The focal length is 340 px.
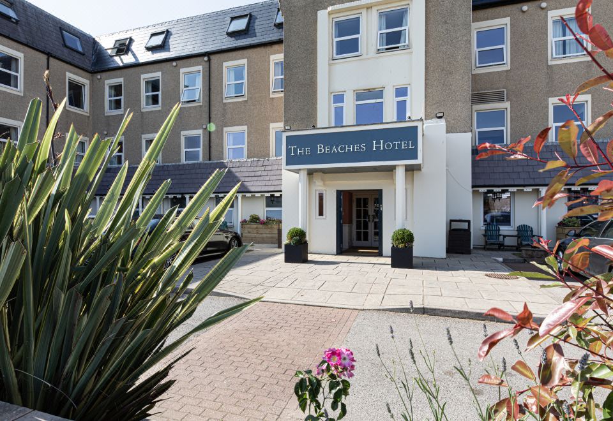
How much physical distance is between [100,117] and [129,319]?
20.8m

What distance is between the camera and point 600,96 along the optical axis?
492 inches

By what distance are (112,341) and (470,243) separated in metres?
11.9

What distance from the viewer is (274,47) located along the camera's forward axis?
1592 centimetres

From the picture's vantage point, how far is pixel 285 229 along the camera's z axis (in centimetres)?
1226

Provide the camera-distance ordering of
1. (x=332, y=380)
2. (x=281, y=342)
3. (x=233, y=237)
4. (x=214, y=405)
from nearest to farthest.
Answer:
(x=332, y=380)
(x=214, y=405)
(x=281, y=342)
(x=233, y=237)

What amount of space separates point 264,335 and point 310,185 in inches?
315

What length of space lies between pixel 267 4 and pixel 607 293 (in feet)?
64.1

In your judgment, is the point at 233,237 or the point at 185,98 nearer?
the point at 233,237

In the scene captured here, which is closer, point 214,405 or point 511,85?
point 214,405

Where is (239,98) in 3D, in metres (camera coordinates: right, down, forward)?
(-3.24, -5.39, 16.38)

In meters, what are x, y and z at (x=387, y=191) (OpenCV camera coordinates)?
(2.72, -0.66, 11.47)

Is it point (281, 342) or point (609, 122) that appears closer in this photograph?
point (281, 342)

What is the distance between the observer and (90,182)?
160 cm

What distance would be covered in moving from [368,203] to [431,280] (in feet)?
23.1

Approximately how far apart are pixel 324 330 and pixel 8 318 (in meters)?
3.77

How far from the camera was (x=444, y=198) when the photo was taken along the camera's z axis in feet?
35.2

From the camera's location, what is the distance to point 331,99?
40.6ft

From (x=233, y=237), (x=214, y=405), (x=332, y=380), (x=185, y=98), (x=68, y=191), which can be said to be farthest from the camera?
(x=185, y=98)

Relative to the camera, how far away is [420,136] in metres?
9.55

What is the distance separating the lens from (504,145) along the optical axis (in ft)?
41.9

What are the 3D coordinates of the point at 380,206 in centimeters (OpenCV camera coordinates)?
(247, -12, 1139)

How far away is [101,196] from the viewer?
15023 mm
